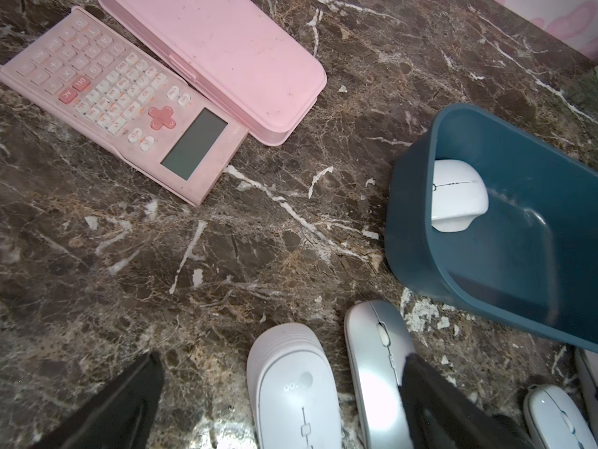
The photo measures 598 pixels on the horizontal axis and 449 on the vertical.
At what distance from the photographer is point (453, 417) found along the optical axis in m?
0.075

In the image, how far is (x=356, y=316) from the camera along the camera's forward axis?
0.205m

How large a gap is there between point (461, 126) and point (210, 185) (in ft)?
0.764

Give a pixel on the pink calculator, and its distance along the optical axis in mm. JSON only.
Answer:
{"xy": [115, 101], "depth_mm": 177}

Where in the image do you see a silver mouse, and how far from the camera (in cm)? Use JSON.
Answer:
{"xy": [379, 350], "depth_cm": 19.9}

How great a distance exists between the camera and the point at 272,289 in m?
0.202

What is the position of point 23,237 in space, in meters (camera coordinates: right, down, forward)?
(-0.184, 0.008, 0.153)

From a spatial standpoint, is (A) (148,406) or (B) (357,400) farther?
(B) (357,400)

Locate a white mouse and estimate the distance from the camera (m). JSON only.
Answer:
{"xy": [293, 388], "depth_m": 0.164}

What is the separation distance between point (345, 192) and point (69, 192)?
0.732 ft

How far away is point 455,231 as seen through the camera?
272 mm

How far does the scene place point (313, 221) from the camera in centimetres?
22.9

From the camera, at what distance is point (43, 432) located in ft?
0.447

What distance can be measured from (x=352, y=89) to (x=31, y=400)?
0.354 meters

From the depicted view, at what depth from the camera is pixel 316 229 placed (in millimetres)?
228

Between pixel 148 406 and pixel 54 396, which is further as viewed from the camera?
pixel 54 396

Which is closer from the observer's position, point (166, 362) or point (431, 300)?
point (166, 362)

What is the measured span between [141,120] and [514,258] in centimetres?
39.0

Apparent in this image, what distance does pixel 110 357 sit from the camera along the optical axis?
0.155 meters

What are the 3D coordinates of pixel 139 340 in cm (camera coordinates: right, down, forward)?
(-10.9, 7.4, 16.3)
